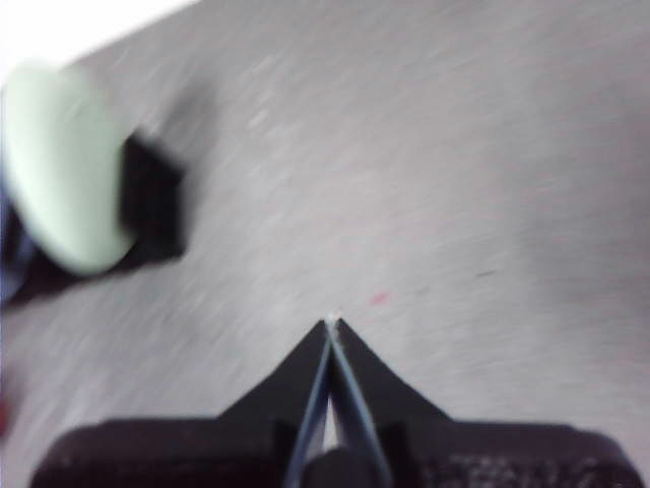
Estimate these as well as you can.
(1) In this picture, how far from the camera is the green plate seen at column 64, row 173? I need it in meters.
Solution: 0.357 meters
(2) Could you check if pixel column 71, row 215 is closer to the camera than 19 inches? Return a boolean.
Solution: true
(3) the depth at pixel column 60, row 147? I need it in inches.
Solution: 14.0 inches
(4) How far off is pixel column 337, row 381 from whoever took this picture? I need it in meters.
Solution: 0.107 meters
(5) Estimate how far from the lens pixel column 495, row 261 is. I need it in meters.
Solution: 0.363 meters
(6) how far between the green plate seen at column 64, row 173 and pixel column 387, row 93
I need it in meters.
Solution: 0.304 meters
